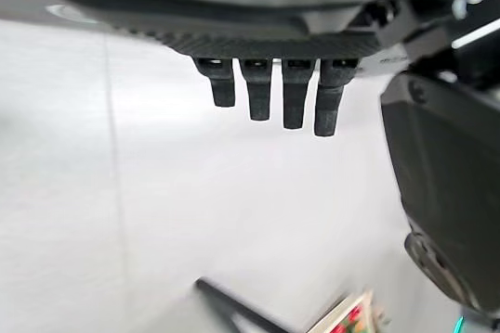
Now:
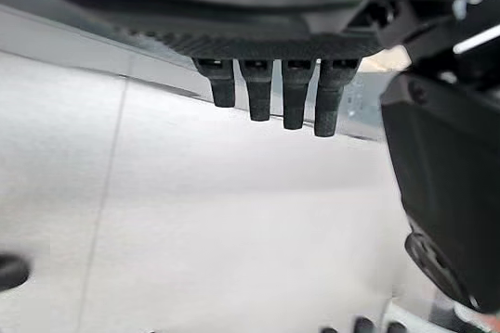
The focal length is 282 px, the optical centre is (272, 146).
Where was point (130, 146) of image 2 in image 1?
[130, 97]
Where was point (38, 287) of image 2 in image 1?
[78, 245]
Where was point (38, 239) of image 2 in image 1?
[66, 198]
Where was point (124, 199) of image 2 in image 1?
[138, 152]
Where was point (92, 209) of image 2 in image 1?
[110, 164]
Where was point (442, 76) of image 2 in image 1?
on the gripper
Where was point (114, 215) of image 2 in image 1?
[133, 169]
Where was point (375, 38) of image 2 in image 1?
on the gripper
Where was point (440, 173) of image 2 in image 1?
on the gripper
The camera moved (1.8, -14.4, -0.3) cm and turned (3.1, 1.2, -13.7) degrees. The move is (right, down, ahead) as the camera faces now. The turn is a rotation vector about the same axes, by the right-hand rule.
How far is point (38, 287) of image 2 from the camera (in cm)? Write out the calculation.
In image 1: (78, 245)
Lens distortion: small
Corrected for the turn = (78, 245) rotated by (-3.1, -1.2, 13.7) degrees = (45, 212)
Shift in y = 212 - 287 = -75 px
Pixels from centre = 212 - 146 = 66 px
Depth = (focal length × move down - pixels from centre × move ahead) / shift = (282 × (-14.4) - 66 × (-0.3)) / (-75) = (-4060.8 - (-19.8)) / (-75) = -4041 / (-75) = 53.9 cm
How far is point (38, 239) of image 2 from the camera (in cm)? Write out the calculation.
In image 1: (66, 198)
Lens distortion: small
Corrected for the turn = (66, 198) rotated by (-3.1, -1.2, 13.7) degrees = (47, 162)
Shift in y = 162 - 239 = -77 px
Pixels from centre = 162 - 146 = 16 px
Depth = (focal length × move down - pixels from centre × move ahead) / shift = (282 × (-14.4) - 16 × (-0.3)) / (-77) = (-4060.8 - (-4.8)) / (-77) = -4056 / (-77) = 52.7 cm
